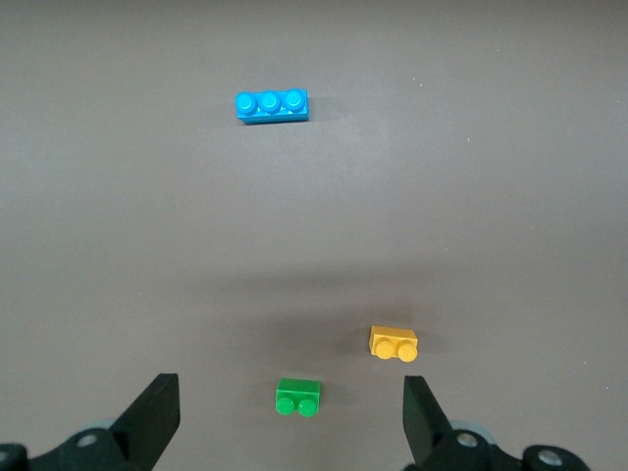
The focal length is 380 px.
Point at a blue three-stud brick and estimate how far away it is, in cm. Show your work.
Location: (271, 105)
Edge pixels: (236, 108), (307, 103)
Apparent size = sqrt((307 - 236)^2 + (108 - 103)^2) = 71 px
Physical size: about 9.1 cm
Distance from the camera = focal length * physical size / apparent size = 380 * 9.1 / 71 = 48.7 cm
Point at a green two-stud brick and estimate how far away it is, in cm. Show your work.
Location: (297, 394)
Edge pixels: (276, 395), (319, 399)
Apparent size = sqrt((319 - 276)^2 + (399 - 395)^2) = 43 px
Physical size: about 6.3 cm
Distance from the camera = focal length * physical size / apparent size = 380 * 6.3 / 43 = 55.7 cm
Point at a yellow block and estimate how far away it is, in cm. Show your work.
Location: (389, 342)
Edge pixels: (369, 341), (417, 346)
Apparent size = sqrt((417 - 369)^2 + (346 - 341)^2) = 48 px
Physical size: about 6.6 cm
Distance from the camera = focal length * physical size / apparent size = 380 * 6.6 / 48 = 52.2 cm
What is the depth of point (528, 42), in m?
0.512
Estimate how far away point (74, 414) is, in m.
0.602
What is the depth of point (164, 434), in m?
0.143
